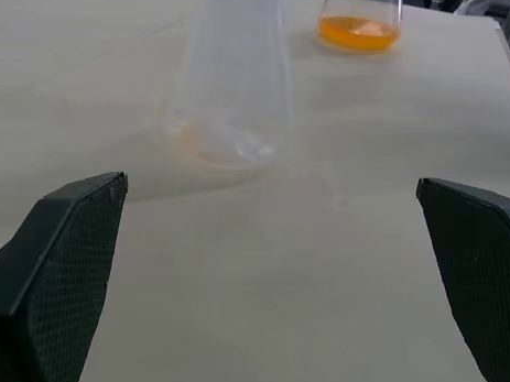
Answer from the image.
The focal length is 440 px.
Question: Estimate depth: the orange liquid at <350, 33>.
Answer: 45.6 centimeters.

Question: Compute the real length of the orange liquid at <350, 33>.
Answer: It comes to about 8.2 centimeters.

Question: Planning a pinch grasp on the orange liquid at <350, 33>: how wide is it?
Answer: Best guess: 3.3 centimeters.

